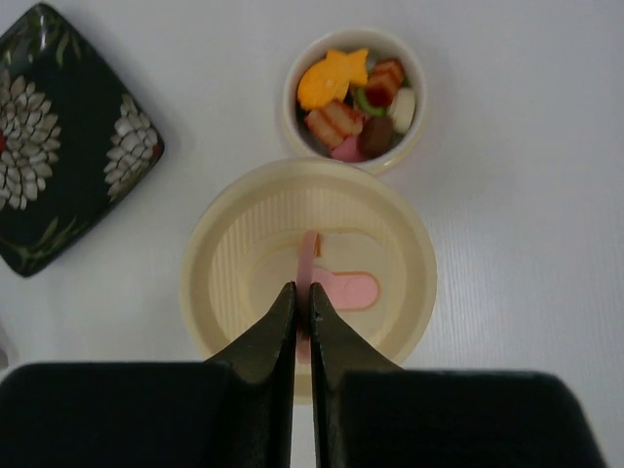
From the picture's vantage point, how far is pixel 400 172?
33.8 centimetres

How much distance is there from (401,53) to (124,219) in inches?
11.34

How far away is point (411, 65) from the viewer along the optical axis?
0.933 ft

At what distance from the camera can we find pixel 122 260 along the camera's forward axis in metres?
0.37

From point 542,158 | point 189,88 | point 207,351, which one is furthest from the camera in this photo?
point 189,88

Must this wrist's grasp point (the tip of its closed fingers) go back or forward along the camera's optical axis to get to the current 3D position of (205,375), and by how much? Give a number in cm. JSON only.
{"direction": "back", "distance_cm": 11.5}

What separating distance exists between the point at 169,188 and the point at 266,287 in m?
0.23

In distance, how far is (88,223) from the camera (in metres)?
0.35

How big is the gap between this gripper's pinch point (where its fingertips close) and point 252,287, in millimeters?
32

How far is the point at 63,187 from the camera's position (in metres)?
0.36

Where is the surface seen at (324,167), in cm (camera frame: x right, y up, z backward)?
(0.5, 2.9, -15.7)

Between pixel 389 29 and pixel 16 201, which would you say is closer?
pixel 389 29

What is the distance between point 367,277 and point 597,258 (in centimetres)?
26.7

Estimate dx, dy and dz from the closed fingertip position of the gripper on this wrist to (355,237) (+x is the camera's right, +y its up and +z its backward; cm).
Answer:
(2.3, 2.0, -1.9)

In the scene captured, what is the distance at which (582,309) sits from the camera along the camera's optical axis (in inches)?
12.70

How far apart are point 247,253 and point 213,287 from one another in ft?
0.07

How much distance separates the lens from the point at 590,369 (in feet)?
1.06

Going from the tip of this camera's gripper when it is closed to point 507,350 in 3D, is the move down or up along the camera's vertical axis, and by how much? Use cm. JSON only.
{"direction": "down", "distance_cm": 7.8}

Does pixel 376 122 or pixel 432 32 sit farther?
pixel 432 32

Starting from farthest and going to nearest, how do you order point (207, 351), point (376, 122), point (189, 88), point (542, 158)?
point (189, 88) → point (542, 158) → point (376, 122) → point (207, 351)

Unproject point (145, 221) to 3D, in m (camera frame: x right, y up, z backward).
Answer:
(-0.159, 0.015, -0.364)

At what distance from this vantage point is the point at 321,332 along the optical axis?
0.314 feet

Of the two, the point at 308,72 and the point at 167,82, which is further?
the point at 167,82

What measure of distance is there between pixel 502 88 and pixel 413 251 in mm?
242

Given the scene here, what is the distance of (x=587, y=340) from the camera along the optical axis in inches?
12.69

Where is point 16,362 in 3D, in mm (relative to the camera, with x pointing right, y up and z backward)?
(-297, -126, -379)

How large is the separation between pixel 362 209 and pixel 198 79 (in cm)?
26.9
